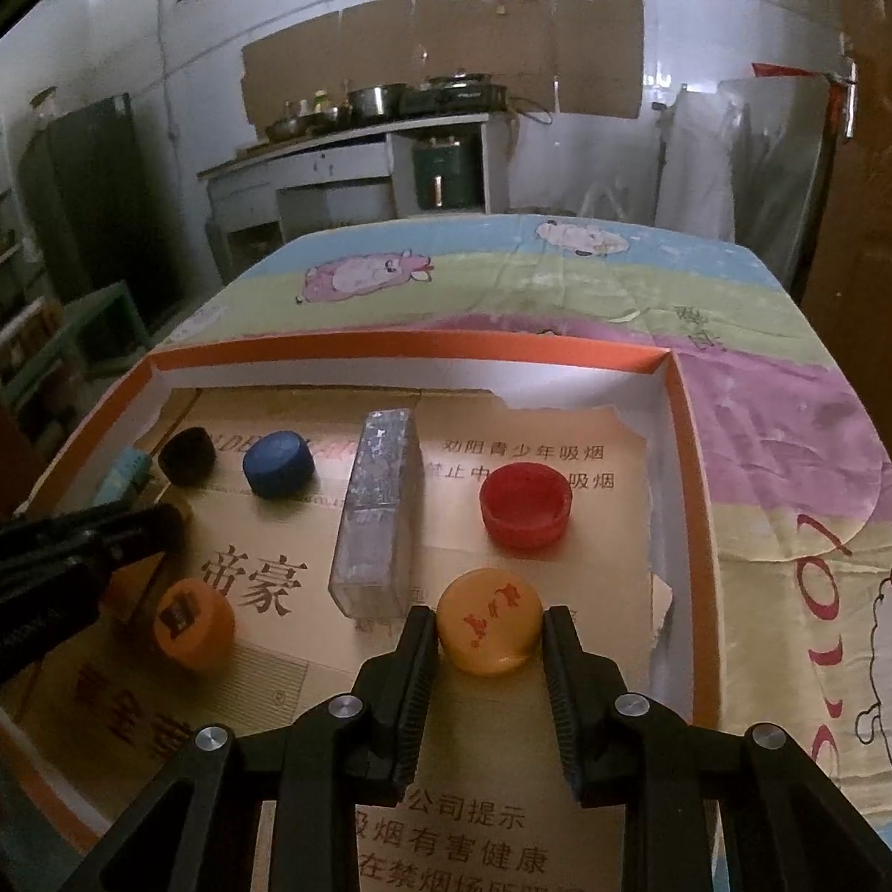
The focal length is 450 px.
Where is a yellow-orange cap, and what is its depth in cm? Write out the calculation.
Location: (491, 620)
Opposite edges: (485, 568), (495, 677)
Apparent size = √((495 − 485)² + (677 − 568)²) = 109 px
Real size ≈ 3.1 cm
Depth = focal length × real size ÷ apparent size = 450 × 3.1 ÷ 109 = 12.8 cm
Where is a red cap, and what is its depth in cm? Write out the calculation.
Location: (525, 507)
Opposite edges: (525, 461), (525, 554)
Apparent size = 554 − 461 = 93 px
Real size ≈ 3.2 cm
Depth = focal length × real size ÷ apparent size = 450 × 3.2 ÷ 93 = 15.5 cm
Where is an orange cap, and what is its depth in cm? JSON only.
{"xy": [194, 622], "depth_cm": 12.2}
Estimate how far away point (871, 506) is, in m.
0.158
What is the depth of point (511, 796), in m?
0.102
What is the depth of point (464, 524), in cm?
15.7
